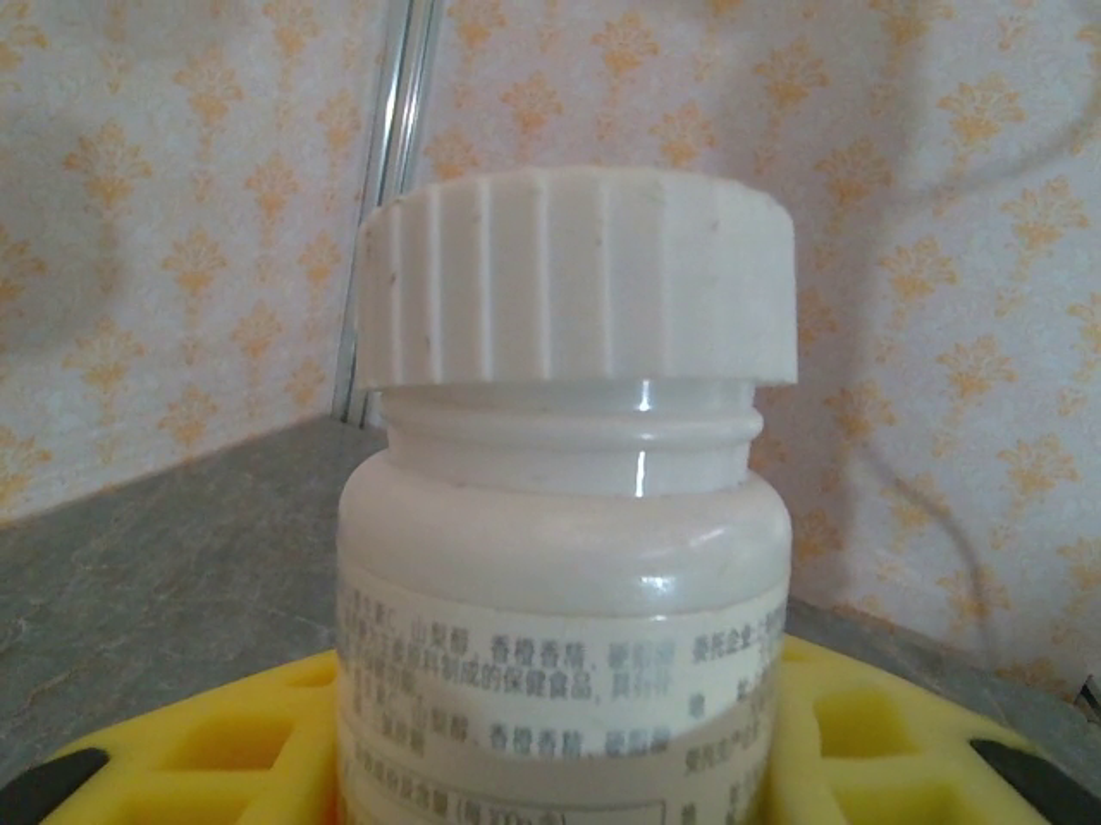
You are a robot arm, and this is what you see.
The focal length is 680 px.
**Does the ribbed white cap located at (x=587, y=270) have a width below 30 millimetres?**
Yep

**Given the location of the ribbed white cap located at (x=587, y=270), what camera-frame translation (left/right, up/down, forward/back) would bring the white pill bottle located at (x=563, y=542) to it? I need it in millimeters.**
right by 2 / up by 19 / back by 1

